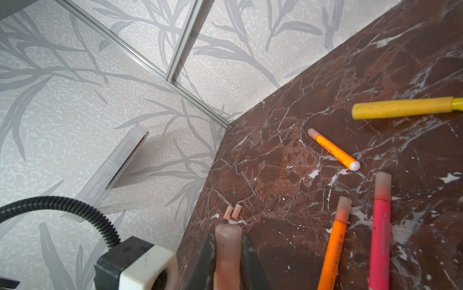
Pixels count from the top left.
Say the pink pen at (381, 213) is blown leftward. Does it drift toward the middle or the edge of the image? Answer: The middle
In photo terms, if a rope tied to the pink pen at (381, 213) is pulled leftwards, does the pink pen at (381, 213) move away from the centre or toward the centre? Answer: Toward the centre
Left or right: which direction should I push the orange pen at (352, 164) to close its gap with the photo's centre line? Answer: Left
